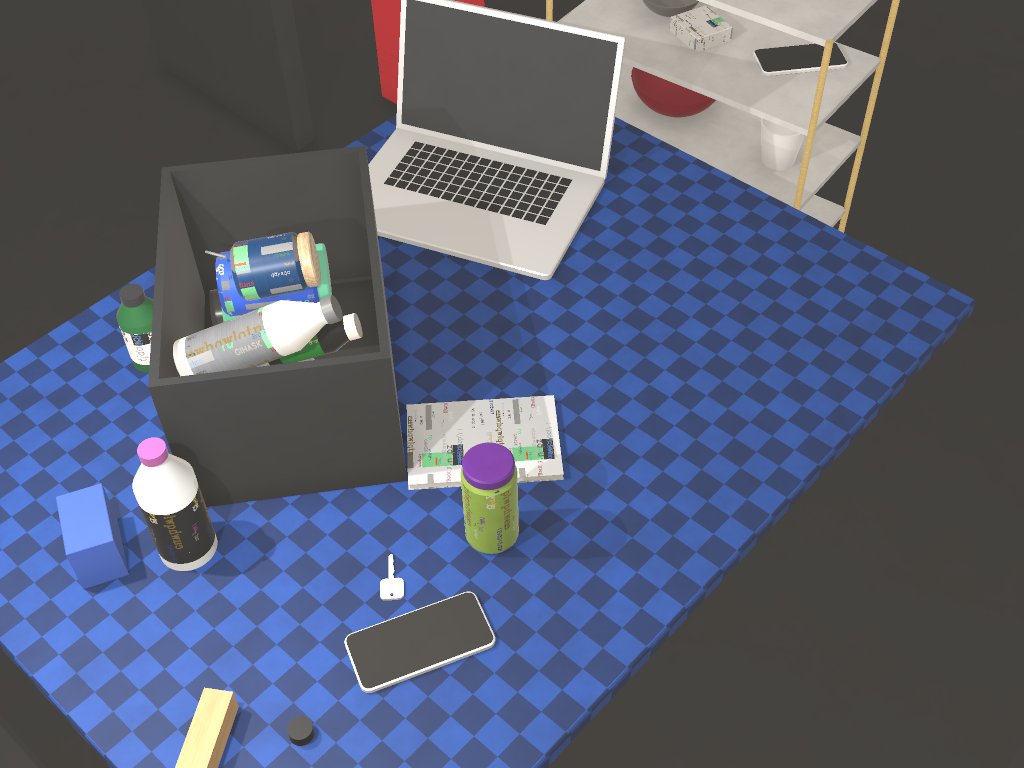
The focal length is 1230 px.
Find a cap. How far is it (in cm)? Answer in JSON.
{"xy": [300, 730], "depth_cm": 126.9}
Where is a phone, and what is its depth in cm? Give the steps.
Pixel: (419, 641)
Edge pixels: (353, 665), (485, 617)
Size in pixels = sqrt((485 - 353)^2 + (665 - 617)^2) = 140 px
Real size: about 15.3 cm
Depth = focal length * real size / size in pixels = 1230 * 15.3 / 140 = 134.4 cm
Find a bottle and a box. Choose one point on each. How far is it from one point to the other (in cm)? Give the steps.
Bottle: pixel (173, 507), depth: about 133.2 cm
Box: pixel (91, 536), depth: about 136.8 cm
Gap across the image: about 10.7 cm
Depth gap = 136.8 - 133.2 = 3.6 cm
Total distance = sqrt(gap across the image^2 + depth gap^2) = sqrt(10.7^2 + 3.6^2) = 11.3 cm
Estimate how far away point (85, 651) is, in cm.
135.2
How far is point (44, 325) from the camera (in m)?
2.700
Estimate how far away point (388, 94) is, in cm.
321.7
